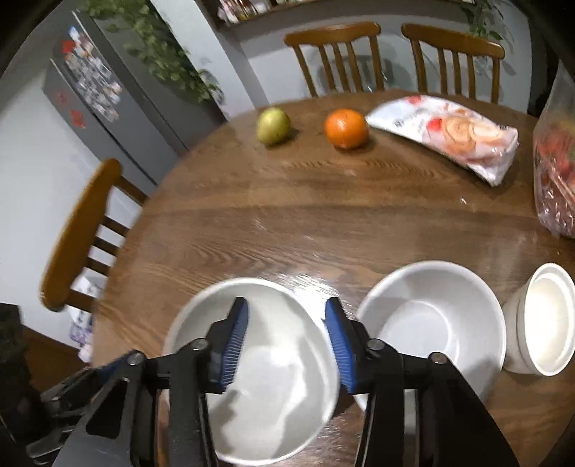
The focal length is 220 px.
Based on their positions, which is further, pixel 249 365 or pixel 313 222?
pixel 313 222

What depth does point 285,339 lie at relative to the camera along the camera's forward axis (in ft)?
0.556

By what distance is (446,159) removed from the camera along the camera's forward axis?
0.219 meters

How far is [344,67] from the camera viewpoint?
0.759 meters

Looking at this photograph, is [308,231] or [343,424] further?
[308,231]

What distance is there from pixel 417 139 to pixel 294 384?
12.16 inches

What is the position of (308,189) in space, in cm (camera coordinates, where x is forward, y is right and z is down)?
(26.9, 2.9, -7.0)

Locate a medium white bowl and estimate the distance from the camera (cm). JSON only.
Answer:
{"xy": [431, 330], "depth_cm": 13.9}

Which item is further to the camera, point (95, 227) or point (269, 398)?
point (95, 227)

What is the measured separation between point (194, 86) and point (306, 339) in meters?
1.323

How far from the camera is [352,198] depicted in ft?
0.785

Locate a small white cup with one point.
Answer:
(542, 316)

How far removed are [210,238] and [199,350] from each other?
0.230 meters

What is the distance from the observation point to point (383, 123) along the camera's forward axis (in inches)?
10.55

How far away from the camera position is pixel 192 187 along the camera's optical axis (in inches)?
14.92

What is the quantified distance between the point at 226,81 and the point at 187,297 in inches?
48.71

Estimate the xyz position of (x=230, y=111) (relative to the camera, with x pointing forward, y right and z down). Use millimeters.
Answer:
(1151, -337, -825)

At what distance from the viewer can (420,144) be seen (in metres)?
0.246

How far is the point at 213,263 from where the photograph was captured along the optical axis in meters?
0.262
